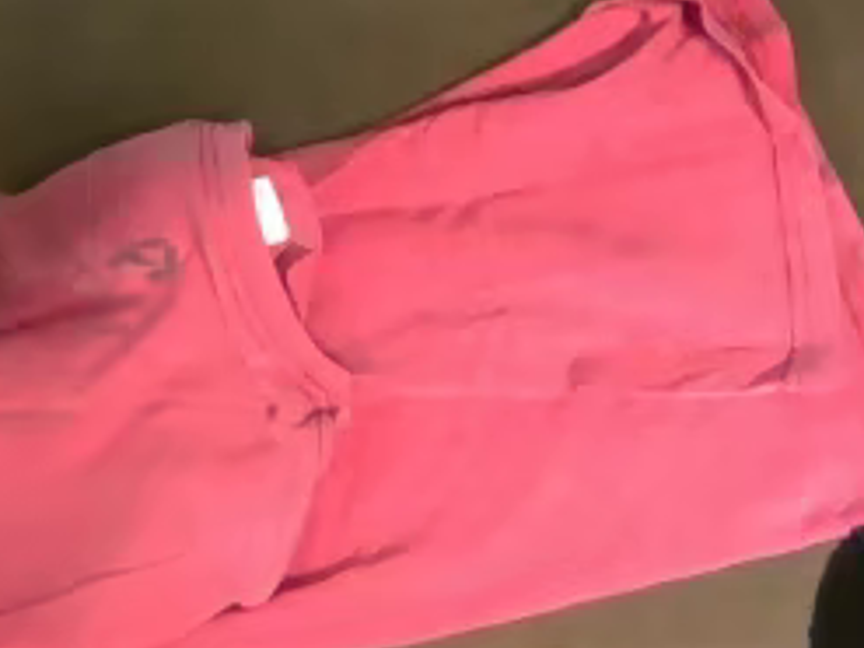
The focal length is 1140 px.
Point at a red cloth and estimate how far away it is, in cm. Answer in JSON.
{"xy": [557, 390], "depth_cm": 51.2}
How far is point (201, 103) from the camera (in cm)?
64.6
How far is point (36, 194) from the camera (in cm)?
57.4
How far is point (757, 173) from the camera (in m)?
0.512
